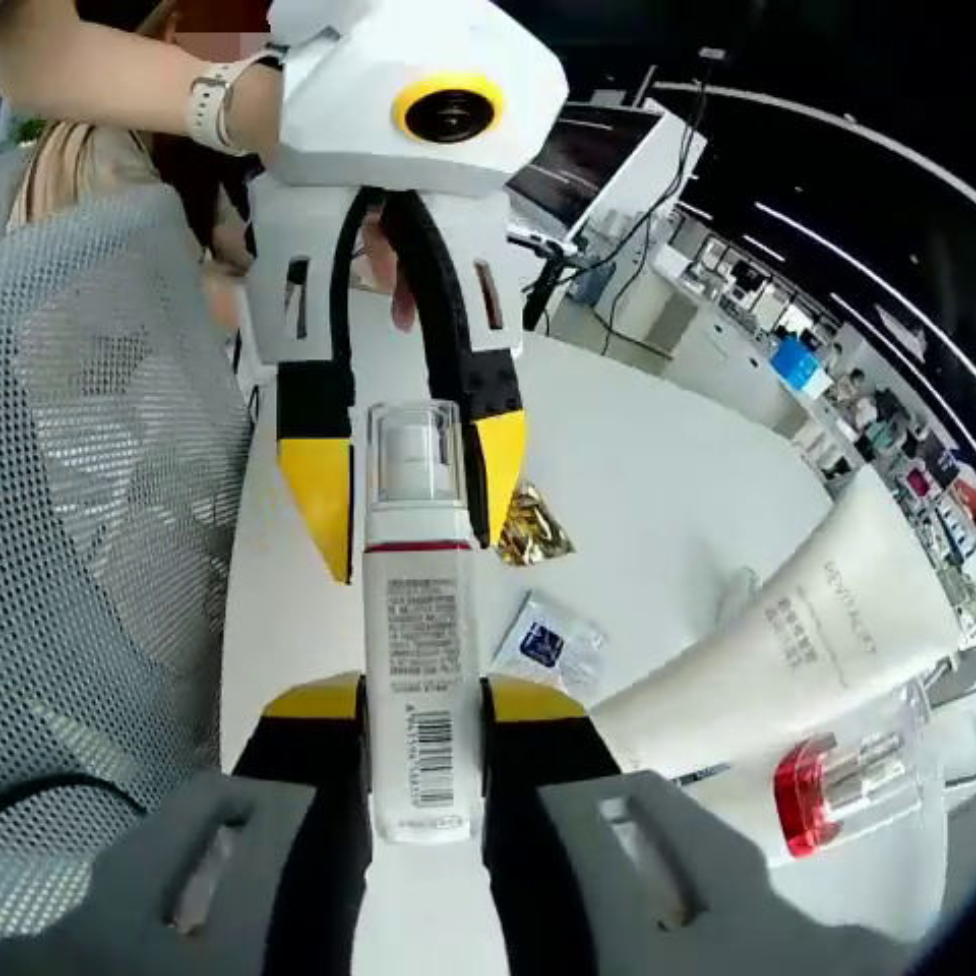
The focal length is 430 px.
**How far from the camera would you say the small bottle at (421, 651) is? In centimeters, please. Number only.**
9

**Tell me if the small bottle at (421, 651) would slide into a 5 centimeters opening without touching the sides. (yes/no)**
Yes

